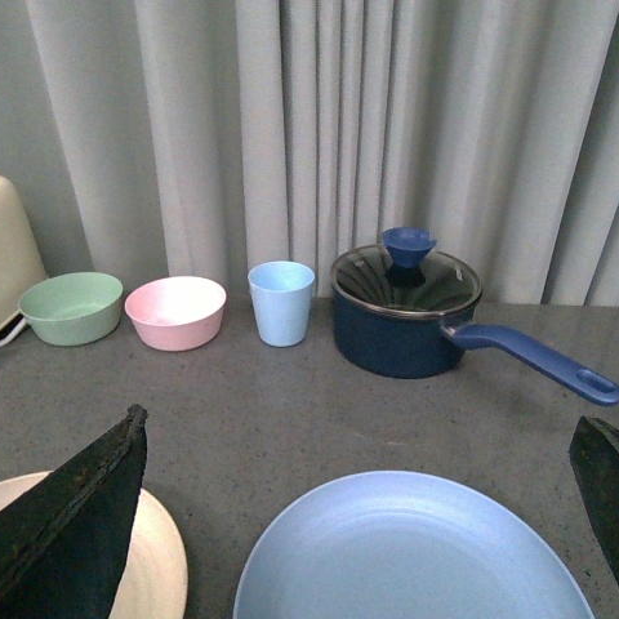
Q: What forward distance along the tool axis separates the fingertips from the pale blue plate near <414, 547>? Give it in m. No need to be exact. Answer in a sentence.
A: The remaining forward travel before the fingers are even with the pale blue plate near <414, 547> is 0.16 meters.
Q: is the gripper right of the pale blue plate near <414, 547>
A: No.
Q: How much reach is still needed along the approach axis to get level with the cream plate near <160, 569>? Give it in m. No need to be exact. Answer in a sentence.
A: The along-axis distance from the fingertips to the cream plate near <160, 569> works out to 0.13 meters.
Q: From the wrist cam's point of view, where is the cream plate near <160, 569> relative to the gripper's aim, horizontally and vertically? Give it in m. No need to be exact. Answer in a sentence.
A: Lining the jaws up with the cream plate near <160, 569> requires a translation of 0.11 meters left and 0.24 meters down.
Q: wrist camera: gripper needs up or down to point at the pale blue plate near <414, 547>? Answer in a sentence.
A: Going by the hand-eye camera, the hand must shift toward the pale blue plate near <414, 547> down.
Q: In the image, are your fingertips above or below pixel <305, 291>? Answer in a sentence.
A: The fingertips appear below pixel <305, 291> in the image.
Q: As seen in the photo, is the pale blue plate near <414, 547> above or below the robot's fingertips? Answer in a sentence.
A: The pale blue plate near <414, 547> appears below the robot's fingertips in the photo.
